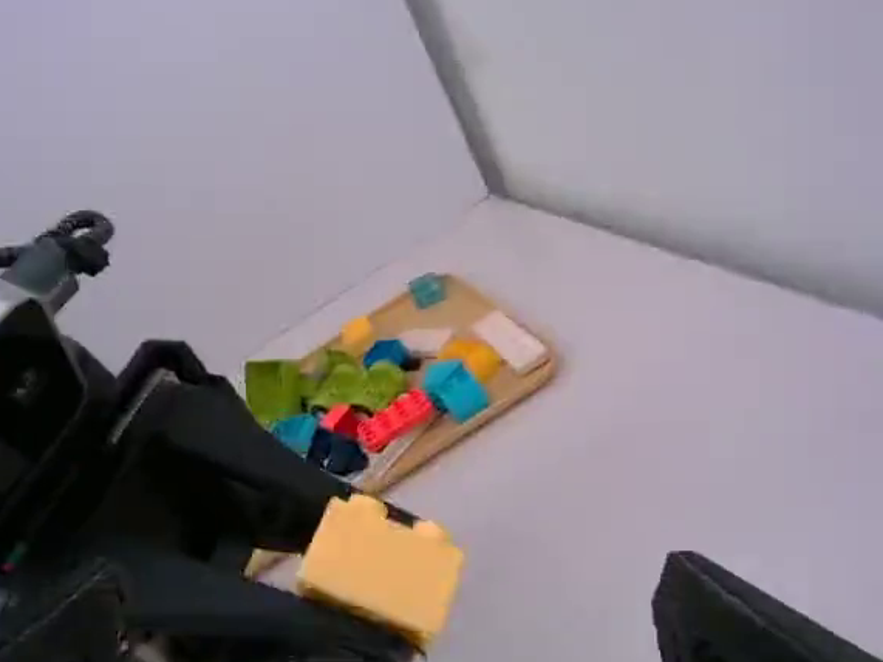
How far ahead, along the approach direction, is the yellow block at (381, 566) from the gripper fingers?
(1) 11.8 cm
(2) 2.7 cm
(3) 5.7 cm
(2) 2.7 cm
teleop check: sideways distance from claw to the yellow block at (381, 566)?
Left 0.3 cm
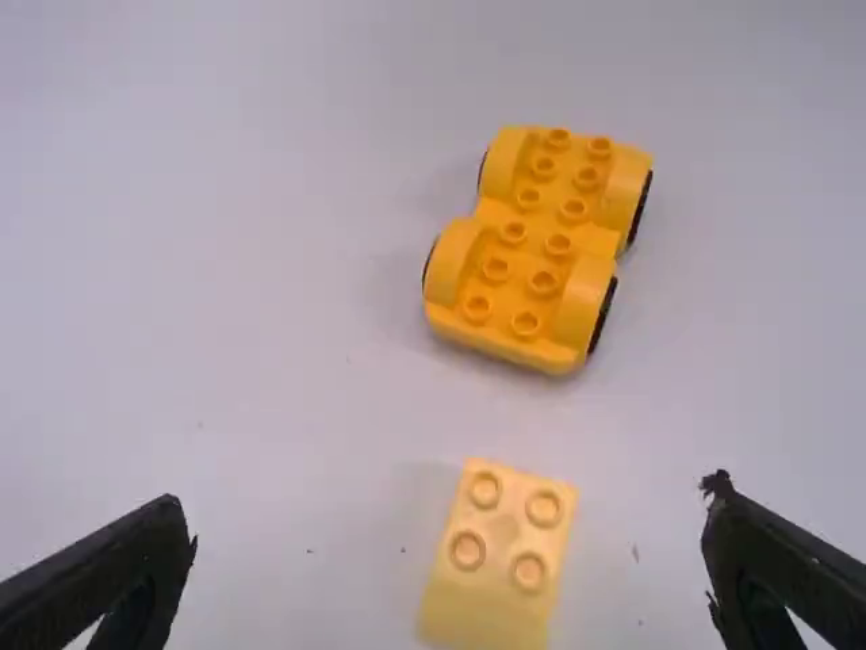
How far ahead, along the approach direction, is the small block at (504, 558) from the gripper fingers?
2.0 cm
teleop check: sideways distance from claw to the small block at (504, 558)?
Right 1.4 cm
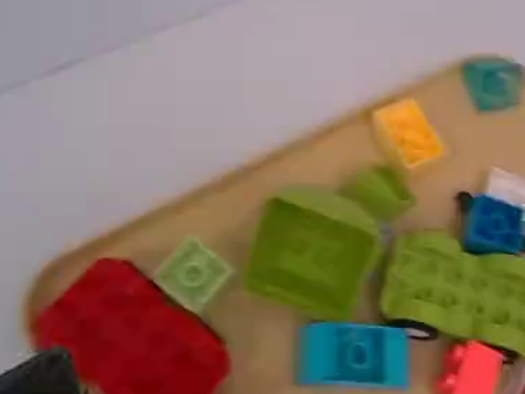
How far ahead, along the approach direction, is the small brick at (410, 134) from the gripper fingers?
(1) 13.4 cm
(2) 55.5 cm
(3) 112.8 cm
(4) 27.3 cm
(4) 27.3 cm
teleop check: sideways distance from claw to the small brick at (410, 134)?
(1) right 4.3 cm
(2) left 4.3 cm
(1) right 4.3 cm
